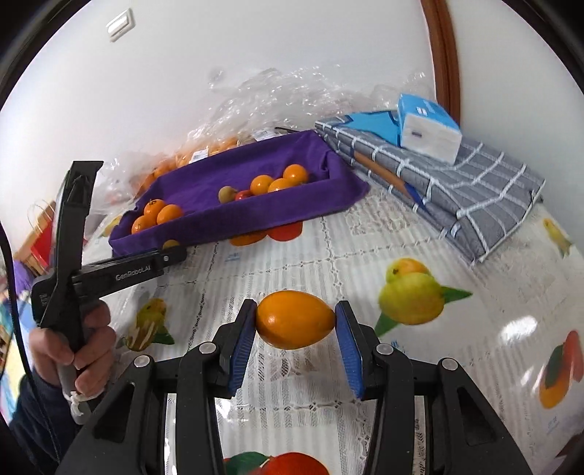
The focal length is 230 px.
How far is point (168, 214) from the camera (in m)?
0.267
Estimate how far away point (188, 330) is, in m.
0.169
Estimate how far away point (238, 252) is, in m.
0.229
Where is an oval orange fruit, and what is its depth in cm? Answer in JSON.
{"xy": [292, 319], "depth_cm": 10.2}
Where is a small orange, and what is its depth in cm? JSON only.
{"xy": [260, 183], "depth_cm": 26.3}
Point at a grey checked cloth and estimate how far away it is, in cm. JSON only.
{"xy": [477, 200], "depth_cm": 16.8}
